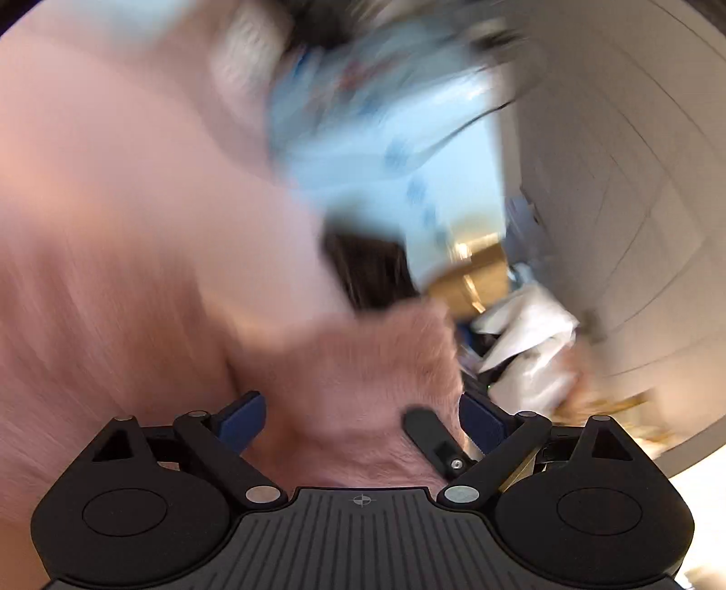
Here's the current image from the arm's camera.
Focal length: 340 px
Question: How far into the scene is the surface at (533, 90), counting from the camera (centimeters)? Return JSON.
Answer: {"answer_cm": 291.0}

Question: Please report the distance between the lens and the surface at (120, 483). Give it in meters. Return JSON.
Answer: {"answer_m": 0.052}

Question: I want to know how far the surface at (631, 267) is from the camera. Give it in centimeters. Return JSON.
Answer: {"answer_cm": 269.8}

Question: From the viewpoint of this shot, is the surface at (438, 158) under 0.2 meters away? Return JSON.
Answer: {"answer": false}

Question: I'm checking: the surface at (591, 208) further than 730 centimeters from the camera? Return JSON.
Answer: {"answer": false}

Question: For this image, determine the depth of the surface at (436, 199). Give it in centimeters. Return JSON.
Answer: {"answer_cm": 50.1}

